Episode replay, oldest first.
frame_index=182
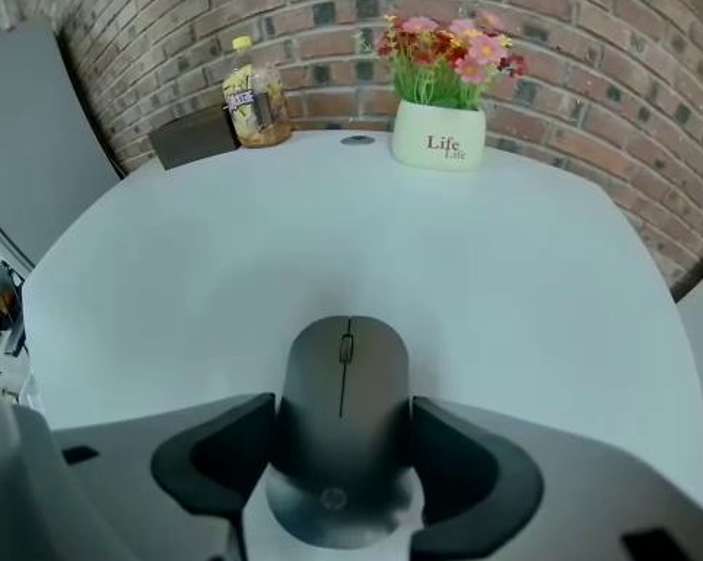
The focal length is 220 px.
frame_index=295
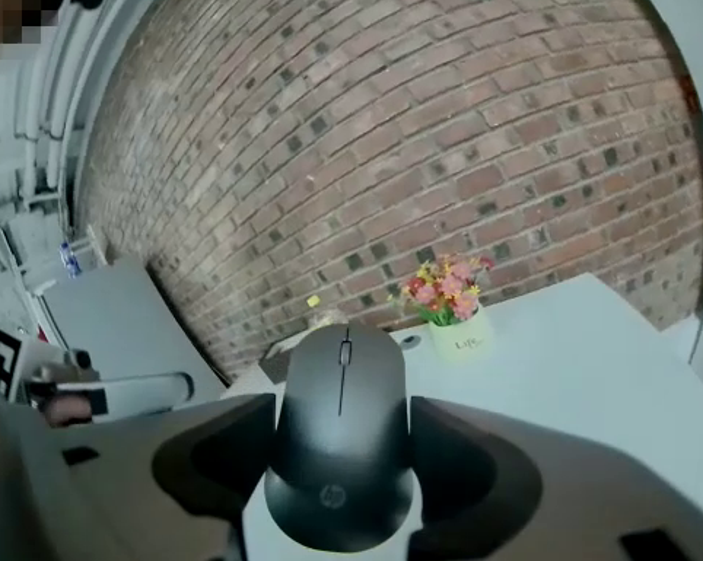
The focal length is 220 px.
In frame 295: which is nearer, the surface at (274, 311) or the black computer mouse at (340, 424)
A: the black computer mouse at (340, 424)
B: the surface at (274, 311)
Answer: A
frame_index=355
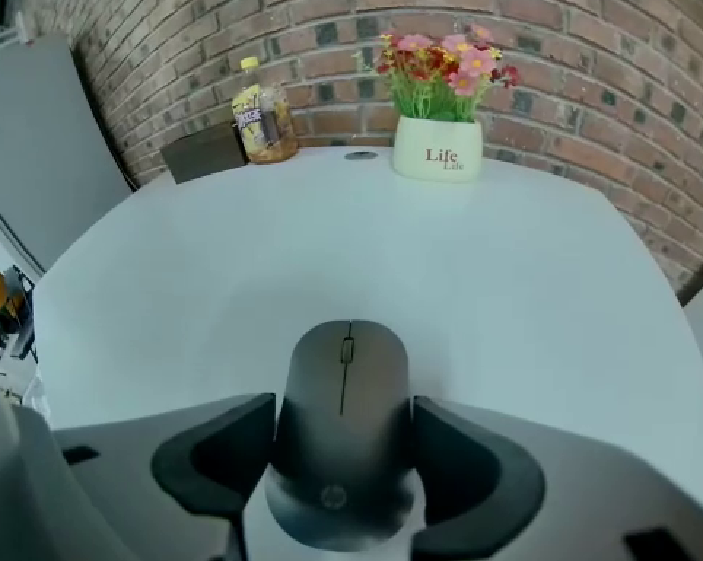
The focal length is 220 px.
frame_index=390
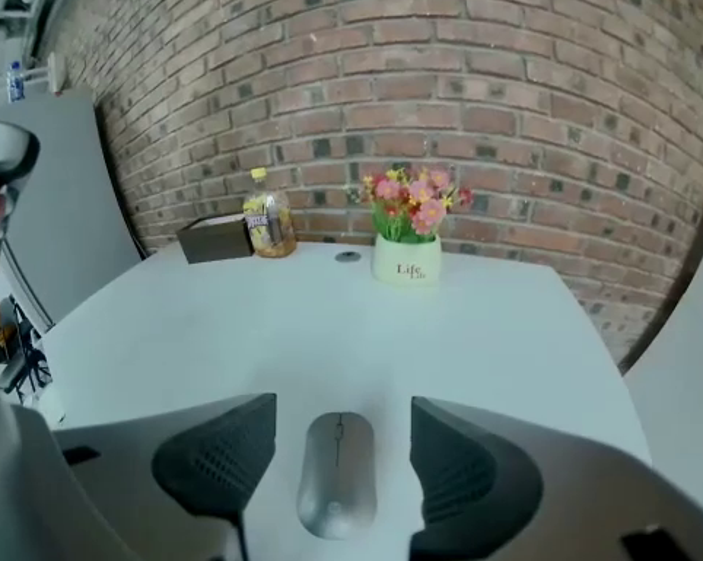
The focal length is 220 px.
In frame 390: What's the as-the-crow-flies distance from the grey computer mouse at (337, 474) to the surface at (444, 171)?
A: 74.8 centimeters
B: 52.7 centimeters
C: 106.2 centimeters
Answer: B
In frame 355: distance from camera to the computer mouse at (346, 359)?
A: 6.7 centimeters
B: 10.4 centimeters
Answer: B
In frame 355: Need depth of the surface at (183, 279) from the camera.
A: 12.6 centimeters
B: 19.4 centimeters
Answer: B
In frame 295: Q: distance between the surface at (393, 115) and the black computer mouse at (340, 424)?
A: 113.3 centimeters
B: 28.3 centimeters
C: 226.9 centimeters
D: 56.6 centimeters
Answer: D
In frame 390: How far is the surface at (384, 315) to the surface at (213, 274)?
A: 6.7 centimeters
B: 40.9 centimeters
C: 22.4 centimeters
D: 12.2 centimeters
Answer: B
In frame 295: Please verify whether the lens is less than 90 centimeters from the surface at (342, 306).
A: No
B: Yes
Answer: B
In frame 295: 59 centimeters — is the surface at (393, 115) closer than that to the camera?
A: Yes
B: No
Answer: A
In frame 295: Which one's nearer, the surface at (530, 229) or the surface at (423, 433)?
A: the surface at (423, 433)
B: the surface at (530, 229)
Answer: A
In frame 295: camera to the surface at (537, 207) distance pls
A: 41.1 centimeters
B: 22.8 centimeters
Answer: A
